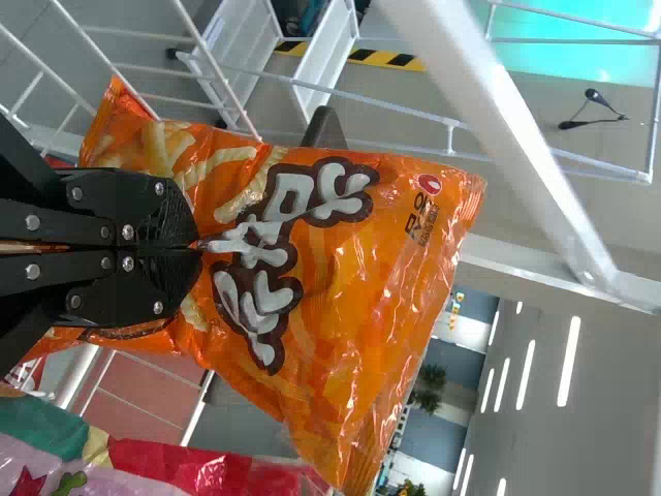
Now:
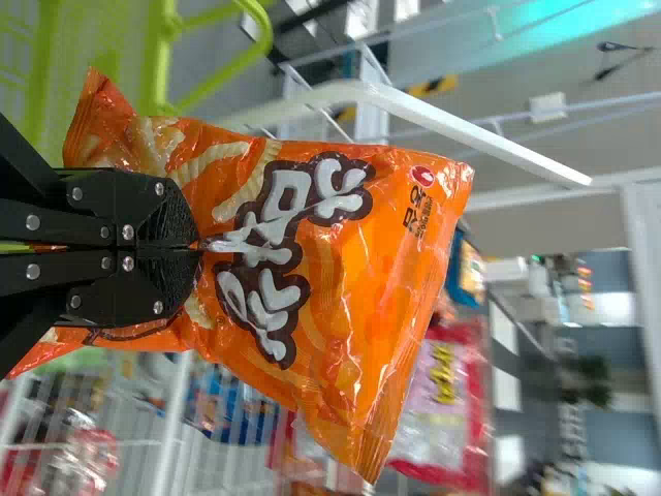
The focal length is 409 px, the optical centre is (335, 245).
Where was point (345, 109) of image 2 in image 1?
[299, 43]
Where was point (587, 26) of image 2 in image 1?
[572, 68]
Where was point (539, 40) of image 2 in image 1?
[523, 61]
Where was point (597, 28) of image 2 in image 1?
[581, 74]
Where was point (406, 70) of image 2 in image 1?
[380, 30]
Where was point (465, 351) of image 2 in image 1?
out of view
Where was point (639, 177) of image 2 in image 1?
out of view
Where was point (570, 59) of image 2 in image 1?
[544, 95]
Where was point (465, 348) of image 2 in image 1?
out of view
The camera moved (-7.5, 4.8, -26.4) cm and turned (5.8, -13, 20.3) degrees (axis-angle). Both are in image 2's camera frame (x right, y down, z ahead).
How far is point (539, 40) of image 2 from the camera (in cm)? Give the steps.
Match in image 1: (523, 61)
Lens distortion: small
With the camera's turn undone = (523, 61) rotated by (-5.8, 13, -20.3) degrees = (556, 17)
Disparity in y = 17 - 40 = -23 px
Pixels from centre = 17 - 245 = -228 px
Depth = (focal length · move down - pixels from centre · move ahead) / disparity = (409 · 4.8 - (-228) · (-26.4)) / (-23) = (1963.2 - 6019.2) / (-23) = -4056 / (-23) = 176.3 cm
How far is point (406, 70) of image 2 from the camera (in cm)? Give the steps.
Match in image 1: (380, 30)
Lens distortion: small
With the camera's turn undone = (380, 30) rotated by (-5.8, 13, -20.3) degrees = (401, 56)
Disparity in y = 56 - 70 = -14 px
Pixels from centre = 56 - 245 = -189 px
Depth = (focal length · move down - pixels from centre · move ahead) / disparity = (409 · 4.8 - (-189) · (-26.4)) / (-14) = (1963.2 - 4989.6) / (-14) = -3026.4 / (-14) = 216.2 cm
